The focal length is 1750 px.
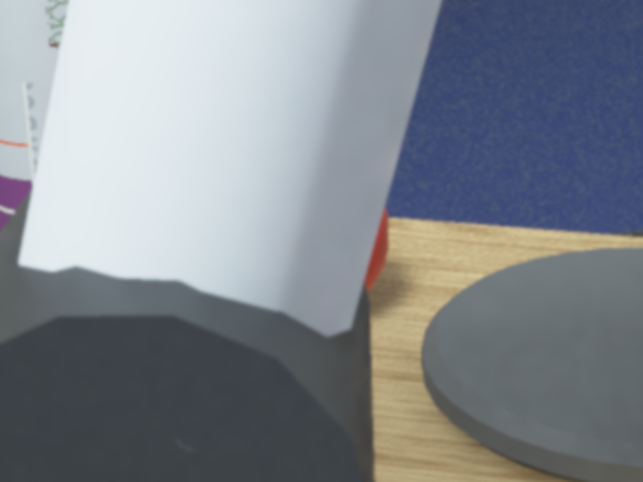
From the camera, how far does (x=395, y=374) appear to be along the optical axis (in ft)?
2.11

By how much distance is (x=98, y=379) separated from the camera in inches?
10.58

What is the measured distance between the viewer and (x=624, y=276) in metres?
0.67

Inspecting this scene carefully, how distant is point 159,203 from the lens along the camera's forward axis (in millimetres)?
272

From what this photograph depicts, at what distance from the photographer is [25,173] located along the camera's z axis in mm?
698

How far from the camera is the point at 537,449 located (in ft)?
1.86

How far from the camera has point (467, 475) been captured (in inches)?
22.67

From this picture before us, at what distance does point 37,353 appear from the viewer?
267 mm

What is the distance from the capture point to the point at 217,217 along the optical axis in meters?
0.27
